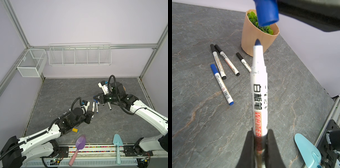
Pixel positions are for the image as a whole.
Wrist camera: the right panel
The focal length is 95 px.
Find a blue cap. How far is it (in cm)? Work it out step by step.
Location: (267, 13)
Endpoints: (256, 13), (278, 9)
Apparent span = √((278 − 256)² + (13 − 9)²) = 22 px
Actual span ≈ 1.3 cm
Distance from the camera = focal length × actual span ÷ apparent span = 95 × 1.3 ÷ 22 = 5.6 cm
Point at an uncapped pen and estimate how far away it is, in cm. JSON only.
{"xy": [258, 90], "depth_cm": 6.9}
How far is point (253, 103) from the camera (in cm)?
7.2
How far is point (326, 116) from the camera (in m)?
0.432
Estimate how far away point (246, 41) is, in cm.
36.3
